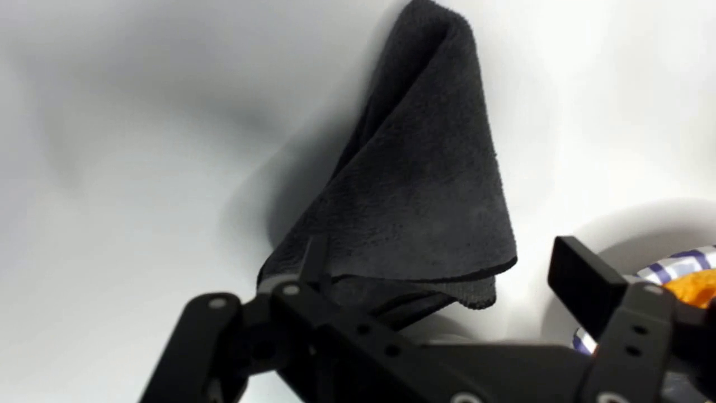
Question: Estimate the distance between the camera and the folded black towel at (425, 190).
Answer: About 0.210m.

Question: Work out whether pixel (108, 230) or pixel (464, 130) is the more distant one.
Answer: Pixel (108, 230).

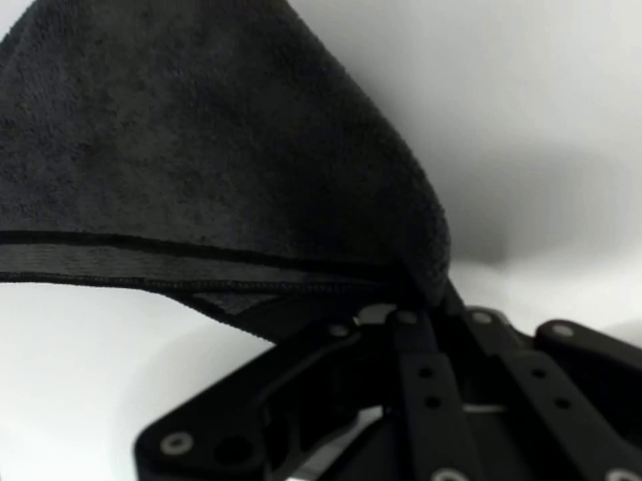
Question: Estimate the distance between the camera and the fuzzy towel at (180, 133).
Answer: About 0.177m.

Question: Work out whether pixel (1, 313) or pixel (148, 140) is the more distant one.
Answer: Pixel (1, 313).

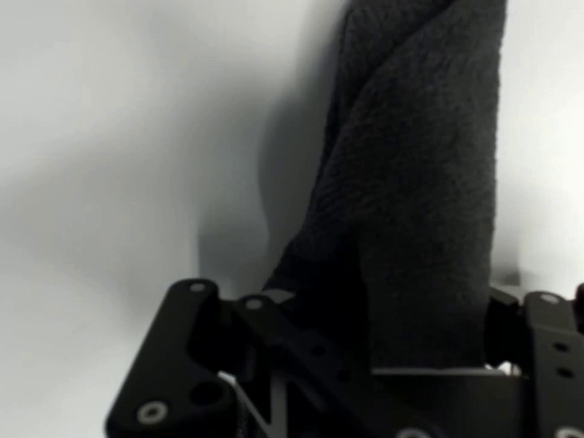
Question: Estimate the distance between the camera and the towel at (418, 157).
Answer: About 0.125m.

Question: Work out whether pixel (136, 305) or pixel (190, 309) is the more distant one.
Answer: Pixel (136, 305).

